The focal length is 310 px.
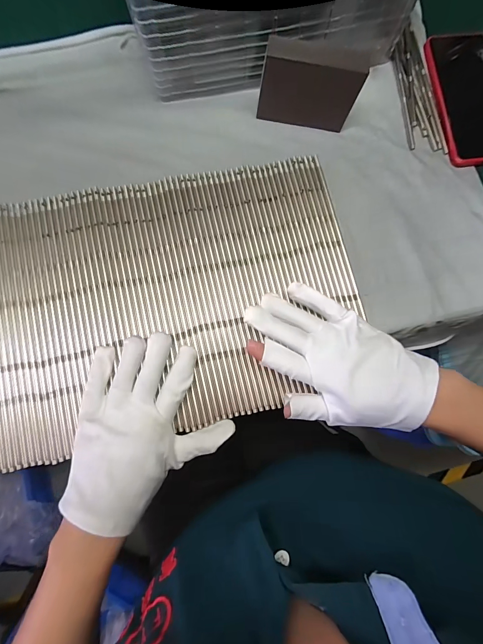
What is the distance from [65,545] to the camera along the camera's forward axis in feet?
0.775

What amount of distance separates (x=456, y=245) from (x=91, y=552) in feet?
1.462

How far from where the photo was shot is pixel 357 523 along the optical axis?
20.1cm

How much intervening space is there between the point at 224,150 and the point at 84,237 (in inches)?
6.93

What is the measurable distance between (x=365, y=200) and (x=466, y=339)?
0.444m

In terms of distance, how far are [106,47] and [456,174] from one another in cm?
41.5

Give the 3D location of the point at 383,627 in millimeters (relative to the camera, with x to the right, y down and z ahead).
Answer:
(66, 141, 143)

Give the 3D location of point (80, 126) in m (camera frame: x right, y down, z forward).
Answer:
(-0.177, -0.215, 0.340)

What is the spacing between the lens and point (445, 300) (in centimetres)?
33.1

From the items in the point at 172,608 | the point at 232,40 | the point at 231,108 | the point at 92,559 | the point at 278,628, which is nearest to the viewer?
the point at 278,628

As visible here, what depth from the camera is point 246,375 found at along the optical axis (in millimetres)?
305

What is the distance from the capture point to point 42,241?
1.024ft

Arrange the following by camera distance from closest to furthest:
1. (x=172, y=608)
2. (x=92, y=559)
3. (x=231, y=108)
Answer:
(x=172, y=608)
(x=92, y=559)
(x=231, y=108)

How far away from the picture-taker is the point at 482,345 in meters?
0.614

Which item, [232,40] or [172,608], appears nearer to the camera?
[172,608]

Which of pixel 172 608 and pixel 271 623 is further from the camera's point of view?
pixel 172 608

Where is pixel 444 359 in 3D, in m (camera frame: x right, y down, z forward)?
(0.394, 0.073, 0.599)

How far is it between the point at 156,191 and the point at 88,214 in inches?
2.88

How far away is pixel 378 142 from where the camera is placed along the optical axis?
1.154 feet

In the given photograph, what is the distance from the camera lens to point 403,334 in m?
0.337

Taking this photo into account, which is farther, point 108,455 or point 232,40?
point 232,40

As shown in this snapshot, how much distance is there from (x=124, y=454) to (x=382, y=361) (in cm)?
23.1

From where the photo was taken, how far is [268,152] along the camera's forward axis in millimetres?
342
